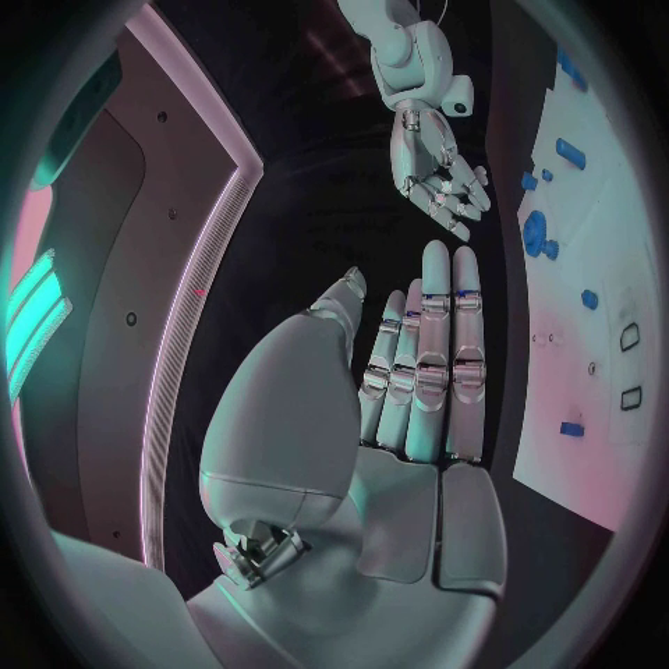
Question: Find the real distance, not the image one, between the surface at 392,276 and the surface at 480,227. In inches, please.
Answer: About 15.5 in apart.

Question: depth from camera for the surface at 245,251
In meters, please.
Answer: Roughly 1.106 m.

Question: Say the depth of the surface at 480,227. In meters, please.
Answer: The depth is 0.557 m.

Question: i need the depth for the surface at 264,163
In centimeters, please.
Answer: 134.1 cm or so.

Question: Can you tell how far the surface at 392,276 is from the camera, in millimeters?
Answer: Its depth is about 677 mm.

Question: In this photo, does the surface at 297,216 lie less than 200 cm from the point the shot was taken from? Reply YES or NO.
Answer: YES

